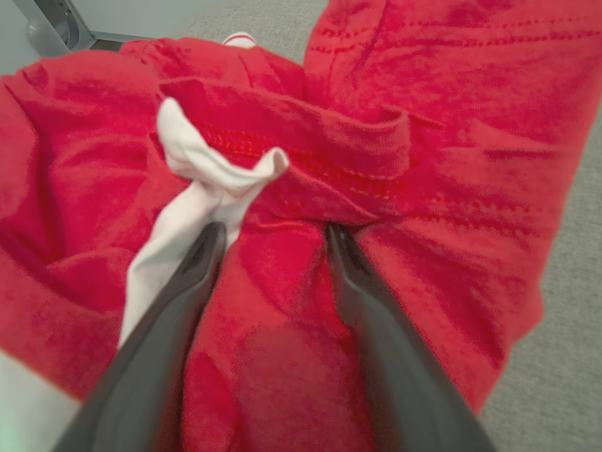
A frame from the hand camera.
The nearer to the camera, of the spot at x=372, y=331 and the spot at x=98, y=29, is the spot at x=372, y=331.
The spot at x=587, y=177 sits 0.145 m from the camera.
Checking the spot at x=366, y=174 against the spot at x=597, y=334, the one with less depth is the spot at x=366, y=174.
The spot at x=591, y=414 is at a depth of 0.108 m.
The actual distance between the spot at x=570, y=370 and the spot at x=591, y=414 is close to 0.014 m.
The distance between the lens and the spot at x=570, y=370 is 0.113 m.
